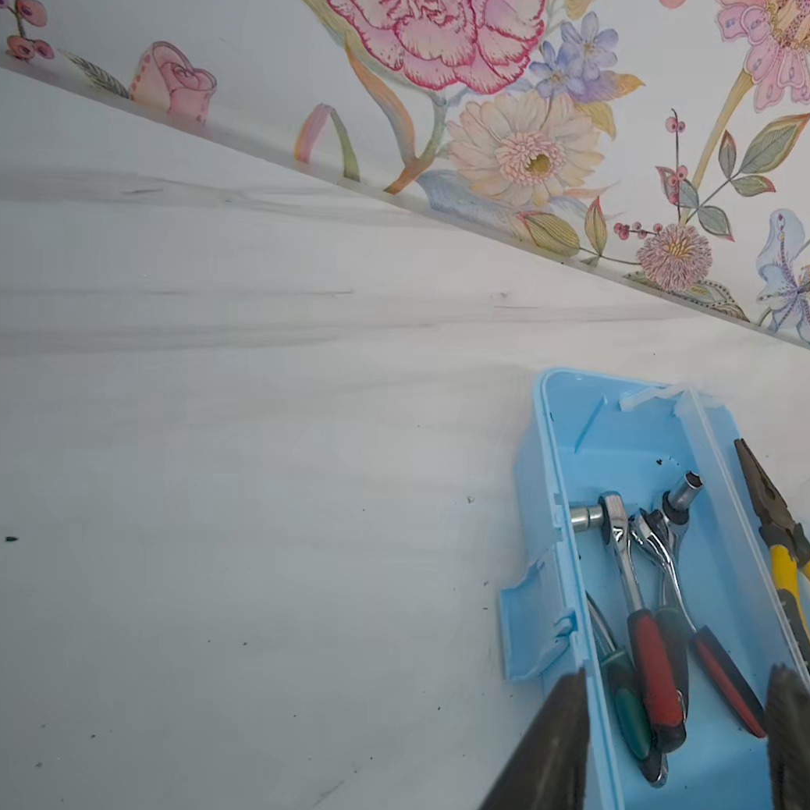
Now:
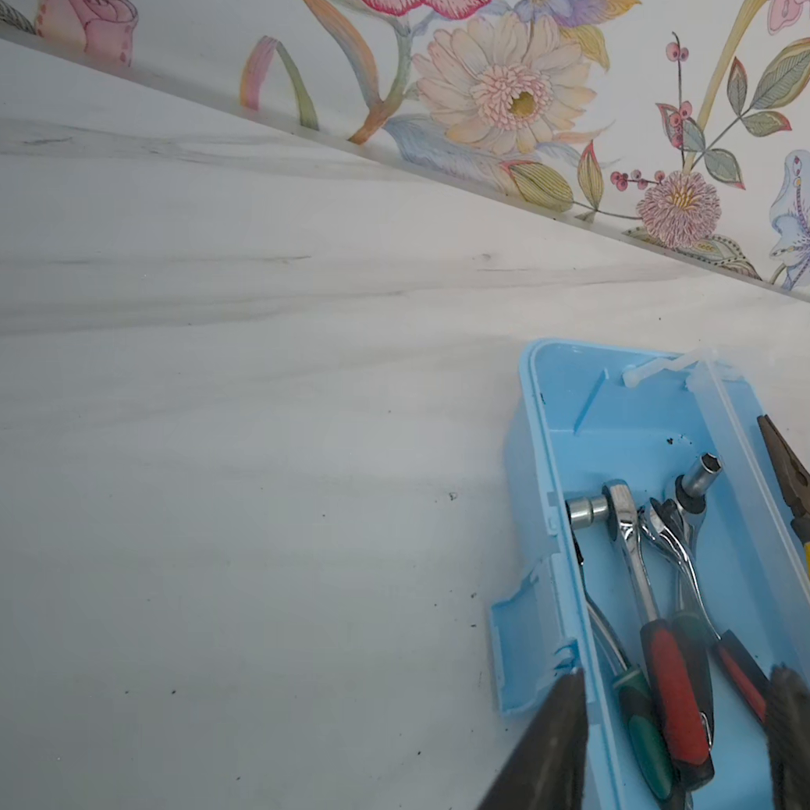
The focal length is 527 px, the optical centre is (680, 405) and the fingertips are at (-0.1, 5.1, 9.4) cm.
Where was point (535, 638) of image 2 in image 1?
[539, 618]
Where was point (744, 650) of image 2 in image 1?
[717, 641]
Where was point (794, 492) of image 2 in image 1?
[762, 504]
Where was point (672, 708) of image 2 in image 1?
[652, 684]
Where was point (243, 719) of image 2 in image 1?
[294, 672]
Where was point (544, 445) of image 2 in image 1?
[551, 455]
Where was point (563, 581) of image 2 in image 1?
[565, 565]
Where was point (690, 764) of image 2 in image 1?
[665, 726]
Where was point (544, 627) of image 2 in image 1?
[547, 607]
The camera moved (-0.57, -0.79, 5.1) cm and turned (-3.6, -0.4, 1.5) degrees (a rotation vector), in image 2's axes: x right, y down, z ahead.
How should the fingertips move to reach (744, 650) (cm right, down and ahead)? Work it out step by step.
Same point in image 1: (717, 641)
Lens distortion: small
Without the rotation = (717, 641) rotated by (3.6, 0.4, -1.5) degrees = (725, 601)
Parallax in y = 601 - 650 = -49 px
Pixels from centre = 601 - 405 = 196 px
Depth = (focal length * move down - pixels from centre * move ahead) / parallax = (527 * (-0.79) - 196 * 5.1) / (-49) = (-416.33 - 999.6) / (-49) = -1415.93 / (-49) = 28.9 cm
Right of the camera: about 3.6 cm
Down from the camera: about 12.7 cm
From the fingertips = (right, down, depth) - fingertips = (3.6, 12.7, 28.9) - (-0.1, 5.1, 9.4) = (3.7, 7.6, 19.5) cm
Would the fingertips close on that exact spot? no
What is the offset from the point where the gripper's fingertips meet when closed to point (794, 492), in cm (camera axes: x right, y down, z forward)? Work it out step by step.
Same point in image 1: (762, 504)
Lens distortion: small
Without the rotation = (762, 504) rotated by (3.6, 0.4, -1.5) degrees = (767, 468)
Parallax in x = 767 - 794 = -27 px
Pixels from centre = 767 - 680 = 87 px
Depth = (focal length * move right - pixels from centre * move ahead) / parallax = (527 * (-0.57) - 87 * 5.1) / (-27) = (-300.39 - 443.7) / (-27) = -744.09 / (-27) = 27.6 cm
Right of the camera: about 6.0 cm
Down from the camera: about 4.3 cm
From the fingertips = (right, down, depth) - fingertips = (6.0, 4.3, 27.6) - (-0.1, 5.1, 9.4) = (6.1, -0.8, 18.2) cm
Would the fingertips close on that exact spot? no
